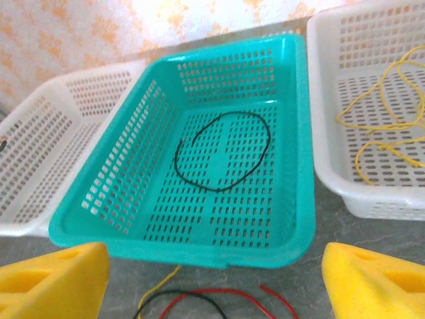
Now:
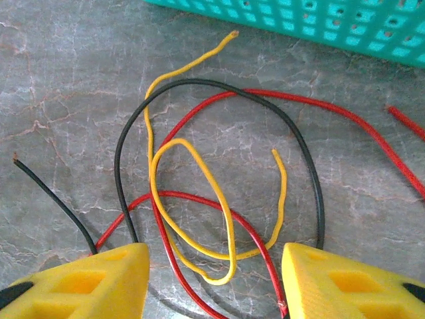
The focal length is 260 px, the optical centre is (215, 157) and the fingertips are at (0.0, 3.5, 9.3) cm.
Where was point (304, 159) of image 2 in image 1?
out of view
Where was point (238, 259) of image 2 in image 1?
out of view
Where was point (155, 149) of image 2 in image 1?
out of view
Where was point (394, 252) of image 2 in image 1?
out of view
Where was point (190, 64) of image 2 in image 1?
[162, 281]
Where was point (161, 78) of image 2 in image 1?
[147, 293]
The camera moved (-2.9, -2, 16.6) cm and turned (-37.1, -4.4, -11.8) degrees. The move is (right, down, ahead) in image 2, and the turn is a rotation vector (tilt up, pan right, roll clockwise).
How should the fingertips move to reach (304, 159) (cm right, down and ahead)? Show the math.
Same point in image 1: out of view, so can't triangulate
Estimated depth ≈ 14.0 cm
Right of the camera = (x - centre x) · depth / focal length = (304 - 215) · 14.0 / 260 = 4.8 cm
Down from the camera = (y - centre y) · depth / focal length = (159 - 157) · 14.0 / 260 = 0.1 cm
Offset = (right, down, depth) - fingertips = (4.8, 0.1, 14.0) - (0.0, 3.5, 9.3) = (4.8, -3.4, 4.7) cm
Between the fingers? no
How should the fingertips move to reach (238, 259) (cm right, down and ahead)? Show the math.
Same point in image 1: out of view, so can't triangulate
Estimated depth ≈ 14.0 cm
Right of the camera = (x - centre x) · depth / focal length = (238 - 215) · 14.0 / 260 = 1.2 cm
Down from the camera = (y - centre y) · depth / focal length = (259 - 157) · 14.0 / 260 = 5.5 cm
Offset = (right, down, depth) - fingertips = (1.2, 5.5, 14.0) - (0.0, 3.5, 9.3) = (1.2, 2.0, 4.7) cm
Between the fingers? no
